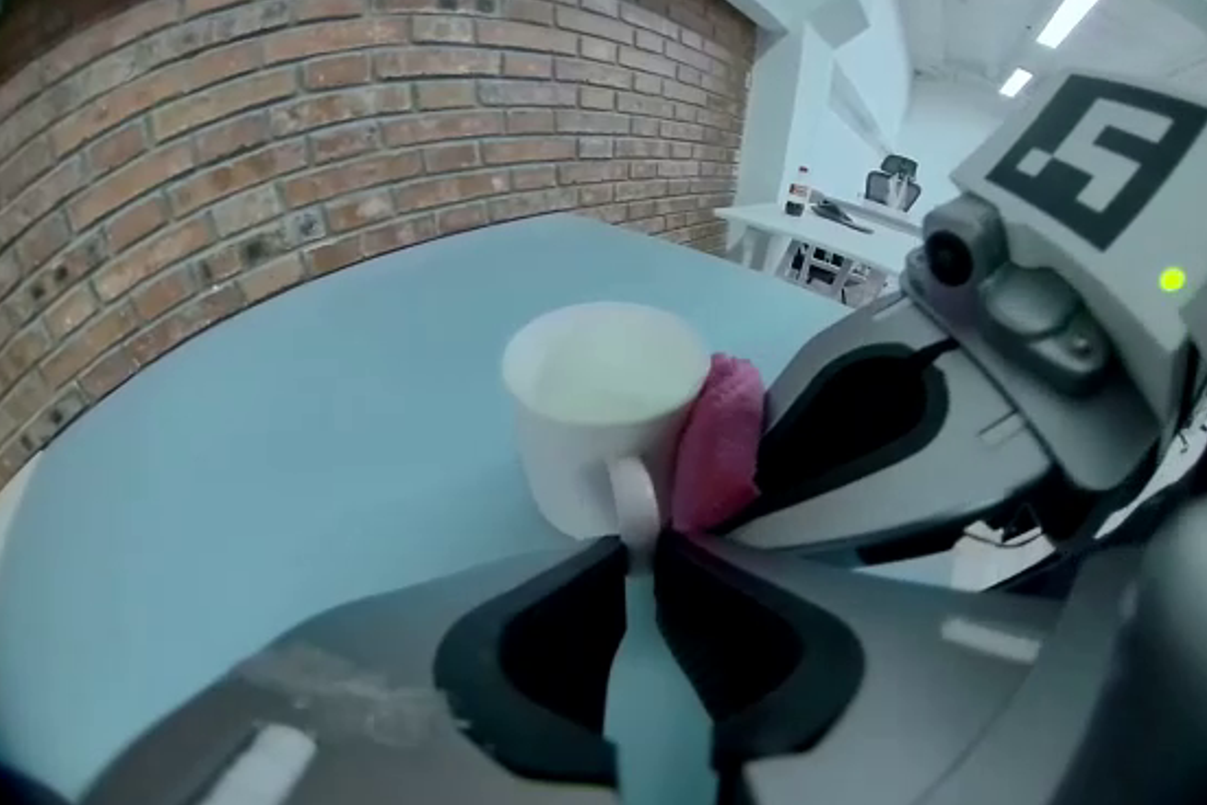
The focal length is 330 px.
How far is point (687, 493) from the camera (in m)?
0.108
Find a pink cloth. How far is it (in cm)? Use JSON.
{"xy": [713, 482], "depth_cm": 10.4}
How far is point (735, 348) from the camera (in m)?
0.303
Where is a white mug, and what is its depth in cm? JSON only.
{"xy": [582, 429], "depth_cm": 11.1}
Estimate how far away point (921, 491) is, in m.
0.065
